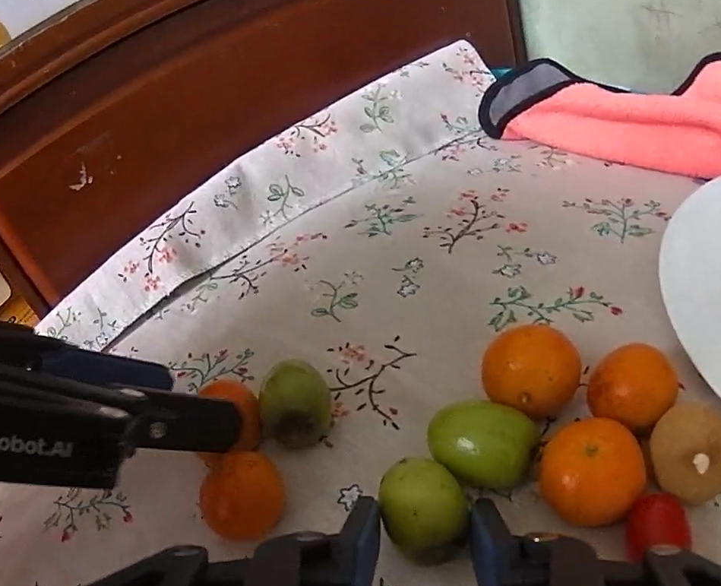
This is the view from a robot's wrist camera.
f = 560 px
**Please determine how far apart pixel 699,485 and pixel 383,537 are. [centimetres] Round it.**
10

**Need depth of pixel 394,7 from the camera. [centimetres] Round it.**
39

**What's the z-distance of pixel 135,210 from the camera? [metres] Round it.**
0.35

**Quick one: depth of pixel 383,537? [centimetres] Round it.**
17

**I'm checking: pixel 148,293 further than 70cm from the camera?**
No.

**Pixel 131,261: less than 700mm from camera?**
Yes.

